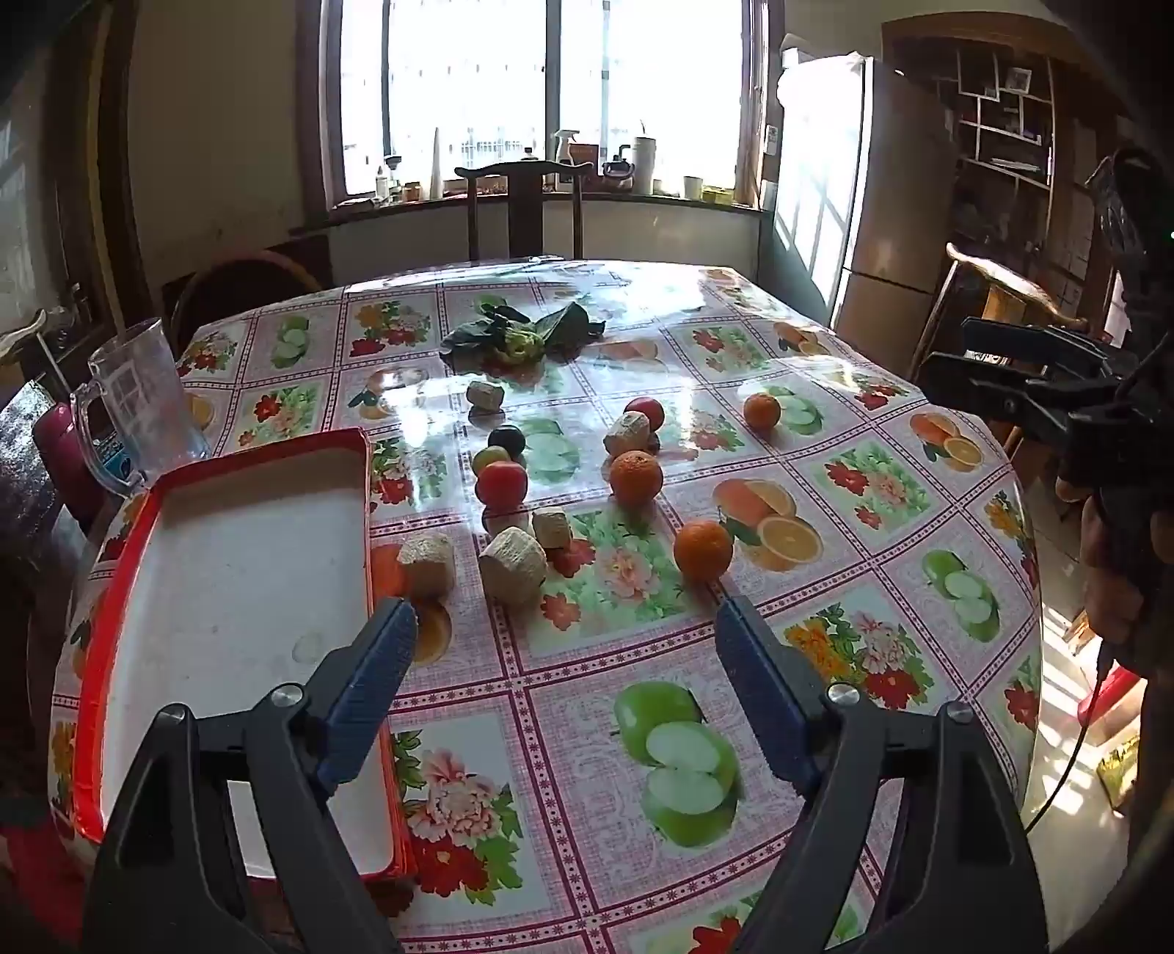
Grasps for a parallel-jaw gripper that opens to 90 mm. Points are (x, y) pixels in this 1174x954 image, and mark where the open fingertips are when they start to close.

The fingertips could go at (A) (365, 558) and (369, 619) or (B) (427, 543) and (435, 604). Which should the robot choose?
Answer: B

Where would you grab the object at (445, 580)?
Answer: [[428, 531], [437, 620]]

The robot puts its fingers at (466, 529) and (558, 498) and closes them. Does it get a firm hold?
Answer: No

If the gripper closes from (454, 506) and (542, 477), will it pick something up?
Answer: Yes

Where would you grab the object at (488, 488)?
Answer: [[459, 489], [546, 494]]

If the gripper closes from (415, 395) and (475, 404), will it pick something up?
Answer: No

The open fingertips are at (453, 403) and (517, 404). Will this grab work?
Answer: Yes

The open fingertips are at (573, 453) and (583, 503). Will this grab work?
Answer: No

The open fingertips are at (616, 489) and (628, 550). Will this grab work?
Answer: No

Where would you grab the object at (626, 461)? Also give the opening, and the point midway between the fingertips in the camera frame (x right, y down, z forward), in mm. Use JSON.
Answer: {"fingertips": [[604, 461], [676, 514]], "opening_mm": 69, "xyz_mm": [51, 3, 306]}

